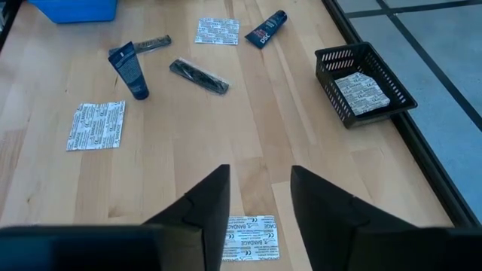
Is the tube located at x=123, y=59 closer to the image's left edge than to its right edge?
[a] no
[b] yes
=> b
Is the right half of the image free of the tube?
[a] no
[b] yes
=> b
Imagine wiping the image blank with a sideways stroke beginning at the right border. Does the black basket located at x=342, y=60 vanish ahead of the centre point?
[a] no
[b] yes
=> b
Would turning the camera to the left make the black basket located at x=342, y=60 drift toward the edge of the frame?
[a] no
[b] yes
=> b
